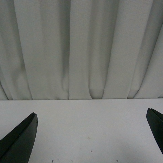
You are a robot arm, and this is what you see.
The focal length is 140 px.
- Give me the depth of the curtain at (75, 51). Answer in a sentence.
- The camera depth at the curtain at (75, 51) is 39.1 centimetres.
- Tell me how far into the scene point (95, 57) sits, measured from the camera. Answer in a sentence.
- In camera coordinates, point (95, 57) has a depth of 42.8 centimetres.
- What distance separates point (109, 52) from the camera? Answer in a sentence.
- Looking through the camera, point (109, 52) is about 42.7 centimetres away.
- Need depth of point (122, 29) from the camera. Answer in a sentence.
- As far as I can tell, point (122, 29) is 36.3 centimetres from the camera.
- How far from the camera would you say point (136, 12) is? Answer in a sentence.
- Point (136, 12) has a depth from the camera of 33.8 centimetres.
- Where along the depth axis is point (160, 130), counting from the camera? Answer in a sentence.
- In camera coordinates, point (160, 130) has a depth of 8.6 centimetres.
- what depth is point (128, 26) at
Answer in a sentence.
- Point (128, 26) sits 35.8 centimetres from the camera.
